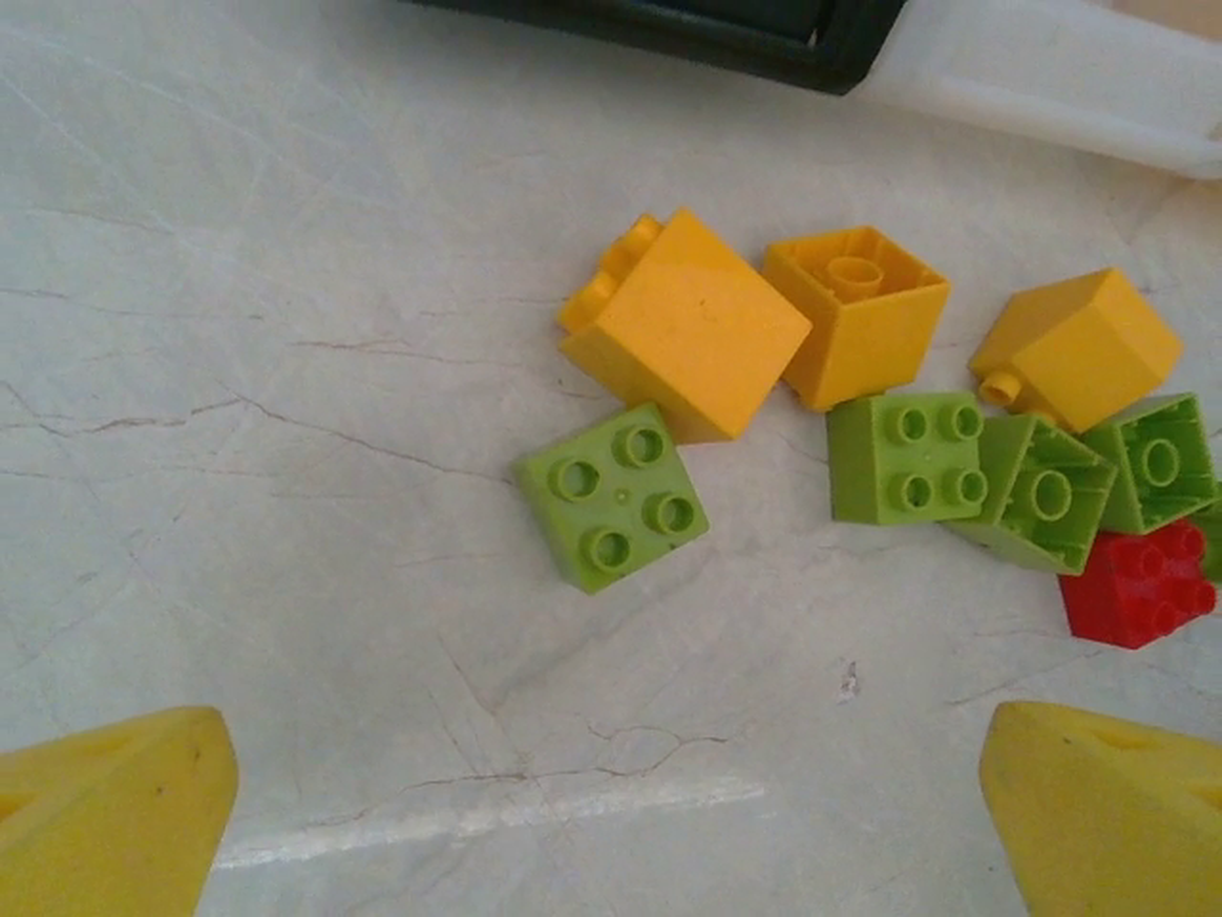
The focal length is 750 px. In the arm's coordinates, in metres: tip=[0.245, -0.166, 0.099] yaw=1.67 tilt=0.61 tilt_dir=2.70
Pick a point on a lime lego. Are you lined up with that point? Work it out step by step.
Lime lego: at (611, 497)
Where the gripper would land if lowered straight down: (483, 639)
Error right in the image ≈ 0.023 m
Error up in the image ≈ 0.031 m
Image right, in the arm's axes = (cos(yaw), sin(yaw)) = (cos(1.67), sin(1.67)) = (-0.099, 0.995)
Image up, in the arm's axes = (-sin(yaw), cos(yaw)) = (-0.995, -0.099)
Move = error right * image right + error up * image up = 0.023 * (-0.099, 0.995) + 0.031 * (-0.995, -0.099) = (-0.033, 0.020) m
Target = tip + move = (0.245, -0.166) + (-0.033, 0.020) = (0.212, -0.146) m
Length of the move = sqrt((-0.033)^2 + 0.020^2) = 0.039 m
Lined up (within 0.02 m)? 0.039 >= 0.02, so no
